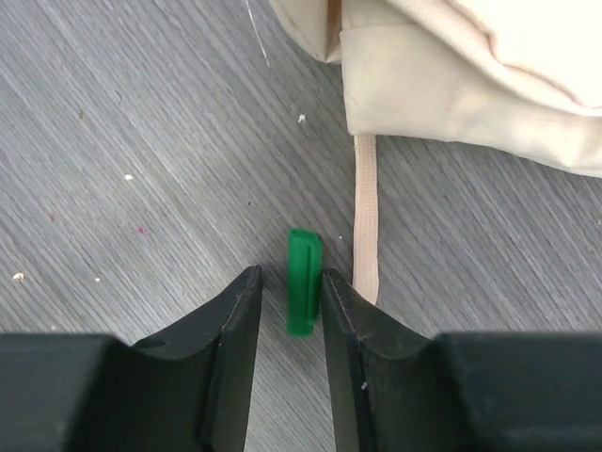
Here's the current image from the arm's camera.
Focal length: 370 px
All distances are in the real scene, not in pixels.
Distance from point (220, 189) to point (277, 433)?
10.9 cm
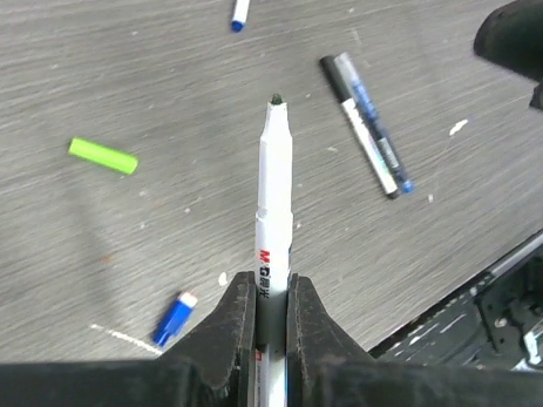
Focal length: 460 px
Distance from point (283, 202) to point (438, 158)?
39.2 cm
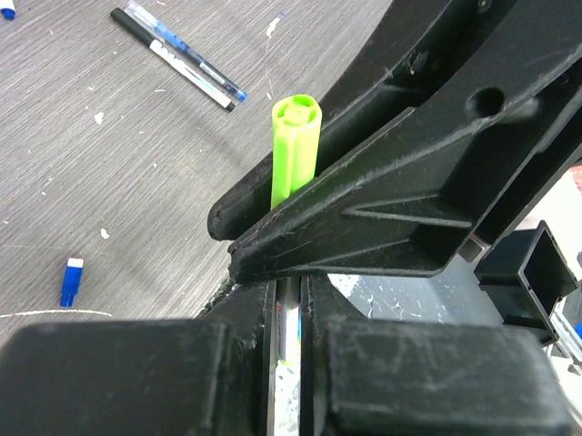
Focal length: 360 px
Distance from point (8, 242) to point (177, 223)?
13.4 cm
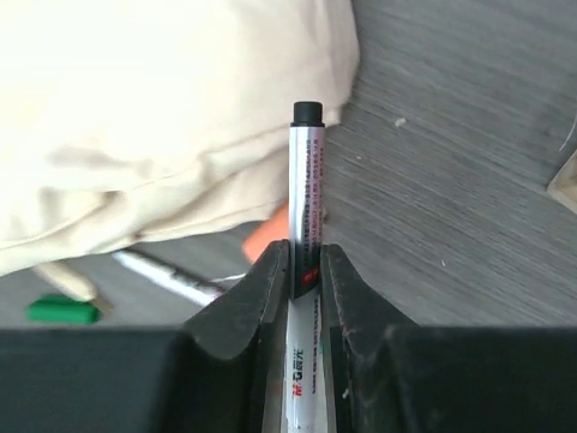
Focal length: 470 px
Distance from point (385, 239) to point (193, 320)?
17.0 cm
